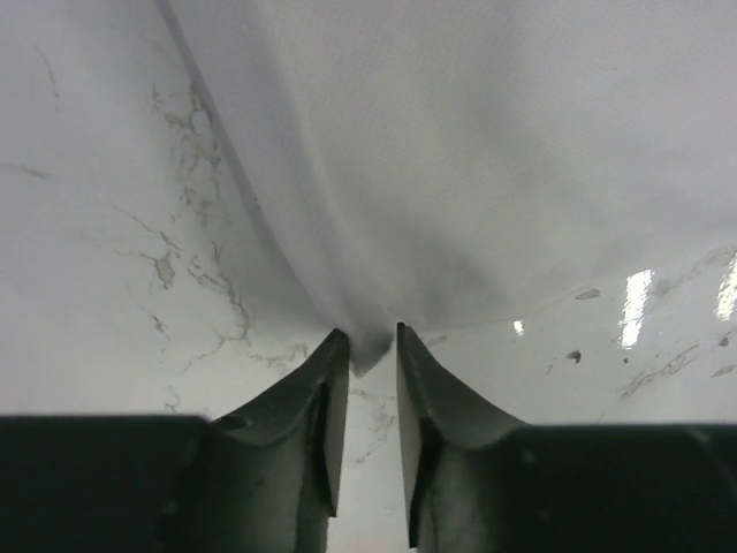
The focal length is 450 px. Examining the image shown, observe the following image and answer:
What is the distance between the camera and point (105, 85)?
0.331 ft

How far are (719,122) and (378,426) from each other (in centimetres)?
16.0

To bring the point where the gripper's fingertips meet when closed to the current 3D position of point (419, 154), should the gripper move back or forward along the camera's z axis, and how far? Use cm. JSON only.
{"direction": "back", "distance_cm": 3.0}

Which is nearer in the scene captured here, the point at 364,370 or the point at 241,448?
the point at 241,448

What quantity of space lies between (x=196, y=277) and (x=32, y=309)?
0.05 meters

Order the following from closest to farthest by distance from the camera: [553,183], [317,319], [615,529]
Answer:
[615,529]
[553,183]
[317,319]

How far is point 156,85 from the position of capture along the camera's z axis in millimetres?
102

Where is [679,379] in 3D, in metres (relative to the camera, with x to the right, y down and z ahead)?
(0.141, 0.047, 0.207)

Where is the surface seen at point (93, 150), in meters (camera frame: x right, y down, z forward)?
(-0.068, -0.031, 0.109)

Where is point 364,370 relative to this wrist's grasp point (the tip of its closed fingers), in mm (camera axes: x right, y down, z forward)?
(-2, 16, 21)

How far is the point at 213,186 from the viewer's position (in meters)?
0.12

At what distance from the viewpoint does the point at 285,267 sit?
0.450 feet

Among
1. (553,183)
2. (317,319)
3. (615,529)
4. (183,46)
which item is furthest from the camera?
(317,319)

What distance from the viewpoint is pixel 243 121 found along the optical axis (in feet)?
0.36

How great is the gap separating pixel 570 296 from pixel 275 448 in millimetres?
133

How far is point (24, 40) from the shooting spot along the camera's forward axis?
94 mm

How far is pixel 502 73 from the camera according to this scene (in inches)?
4.35

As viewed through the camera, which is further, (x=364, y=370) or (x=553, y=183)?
(x=364, y=370)

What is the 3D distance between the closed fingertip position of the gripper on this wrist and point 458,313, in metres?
0.03

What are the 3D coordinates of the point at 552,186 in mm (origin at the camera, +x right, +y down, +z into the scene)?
(51, -27, 130)

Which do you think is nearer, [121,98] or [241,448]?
[241,448]

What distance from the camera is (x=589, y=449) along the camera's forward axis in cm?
3.3

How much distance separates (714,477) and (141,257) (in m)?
0.13

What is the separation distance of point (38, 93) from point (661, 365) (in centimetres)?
23.9

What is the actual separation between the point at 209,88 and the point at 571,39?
8.7cm

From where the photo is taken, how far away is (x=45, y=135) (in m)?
0.10

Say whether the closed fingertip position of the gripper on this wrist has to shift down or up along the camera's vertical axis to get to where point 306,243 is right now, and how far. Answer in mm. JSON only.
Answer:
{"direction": "up", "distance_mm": 29}
